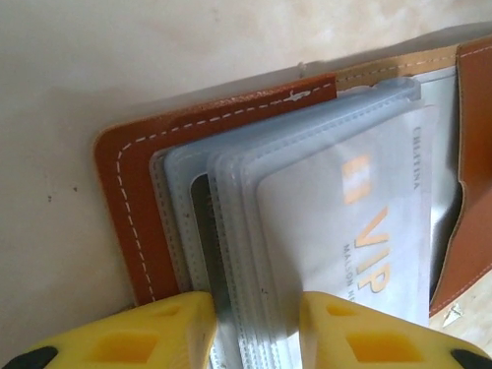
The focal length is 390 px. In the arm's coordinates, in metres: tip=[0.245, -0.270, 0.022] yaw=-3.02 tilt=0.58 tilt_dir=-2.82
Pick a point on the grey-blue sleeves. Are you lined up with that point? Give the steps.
Grey-blue sleeves: pixel (237, 184)
Going straight down, the gripper lands at: (252, 308)
Offset right in the image ~ -0.006 m
Offset up in the image ~ 0.035 m
Image right, in the arm's axes = (cos(yaw), sin(yaw)) = (cos(-3.02), sin(-3.02)) = (-0.993, -0.121)
Image up, in the arm's axes = (-sin(yaw), cos(yaw)) = (0.121, -0.993)
Move = offset right * image right + offset up * image up = -0.006 * (-0.993, -0.121) + 0.035 * (0.121, -0.993) = (0.010, -0.034) m
Goal = tip + move = (0.245, -0.270) + (0.010, -0.034) = (0.255, -0.304) m
Length of the move = sqrt(0.010**2 + (-0.034)**2) = 0.035 m
Lined up (within 0.02 m)? 0.035 >= 0.02, so no
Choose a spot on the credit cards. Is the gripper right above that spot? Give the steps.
Credit cards: pixel (364, 224)
Going straight down, the gripper lands at: (252, 308)
Offset right in the image ~ 0.028 m
Offset up in the image ~ 0.018 m
Image right, in the arm's axes = (cos(yaw), sin(yaw)) = (cos(-3.02), sin(-3.02)) = (-0.993, -0.121)
Image up, in the arm's axes = (-sin(yaw), cos(yaw)) = (0.121, -0.993)
Move = offset right * image right + offset up * image up = 0.028 * (-0.993, -0.121) + 0.018 * (0.121, -0.993) = (-0.026, -0.021) m
Goal = tip + move = (0.245, -0.270) + (-0.026, -0.021) = (0.219, -0.291) m
Length of the move = sqrt((-0.026)**2 + (-0.021)**2) = 0.033 m
Lined up (within 0.02 m)? 0.033 >= 0.02, so no
